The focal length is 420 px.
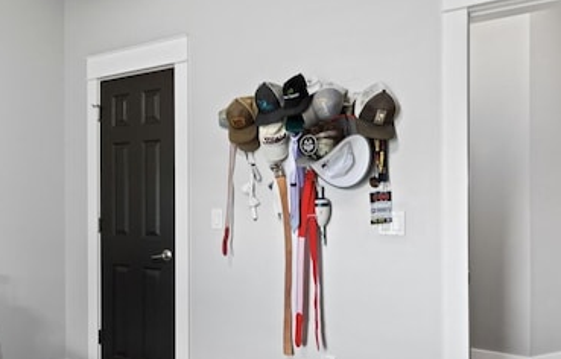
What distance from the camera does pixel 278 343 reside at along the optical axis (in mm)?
2204

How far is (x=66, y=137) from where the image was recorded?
2.85 meters

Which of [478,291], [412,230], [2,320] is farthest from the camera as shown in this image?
[478,291]

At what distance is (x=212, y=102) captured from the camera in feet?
7.99

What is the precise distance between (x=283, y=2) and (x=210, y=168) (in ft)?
3.18

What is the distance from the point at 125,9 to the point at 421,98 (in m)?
1.94

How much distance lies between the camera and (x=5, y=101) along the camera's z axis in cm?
245

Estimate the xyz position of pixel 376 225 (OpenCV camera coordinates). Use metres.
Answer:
(0.45, 0.23, 2.06)

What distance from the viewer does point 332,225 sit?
2.14 m

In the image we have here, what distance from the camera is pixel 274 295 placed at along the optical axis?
2226mm

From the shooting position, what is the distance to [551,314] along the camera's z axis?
3.28m

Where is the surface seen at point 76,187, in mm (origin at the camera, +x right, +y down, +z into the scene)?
(-1446, 62, 2814)

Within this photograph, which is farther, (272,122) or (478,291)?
(478,291)

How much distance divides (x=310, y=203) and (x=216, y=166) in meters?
0.62

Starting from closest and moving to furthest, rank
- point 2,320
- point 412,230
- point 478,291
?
point 412,230 < point 2,320 < point 478,291

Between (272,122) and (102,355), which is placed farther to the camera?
(102,355)

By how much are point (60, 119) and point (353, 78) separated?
203 cm

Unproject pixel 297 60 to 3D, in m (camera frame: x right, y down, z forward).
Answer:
(0.07, -0.61, 2.25)

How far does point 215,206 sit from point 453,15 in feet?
4.85

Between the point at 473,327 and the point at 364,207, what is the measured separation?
1.98m

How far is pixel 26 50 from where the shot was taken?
261 centimetres

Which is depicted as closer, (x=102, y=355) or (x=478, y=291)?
(x=102, y=355)

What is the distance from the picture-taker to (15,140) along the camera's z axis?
2505 millimetres
